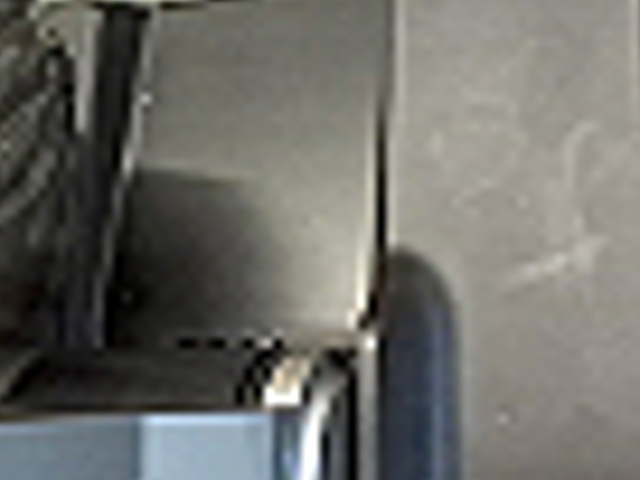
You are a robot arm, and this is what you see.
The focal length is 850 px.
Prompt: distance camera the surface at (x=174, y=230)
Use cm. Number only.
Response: 50.6

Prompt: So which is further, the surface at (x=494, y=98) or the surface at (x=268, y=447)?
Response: surface at (x=494, y=98)

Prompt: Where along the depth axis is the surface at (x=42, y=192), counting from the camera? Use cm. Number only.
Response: 37.1

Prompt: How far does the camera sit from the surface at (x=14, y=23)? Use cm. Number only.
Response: 35.5

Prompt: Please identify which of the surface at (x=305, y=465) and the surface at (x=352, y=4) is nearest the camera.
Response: surface at (x=305, y=465)

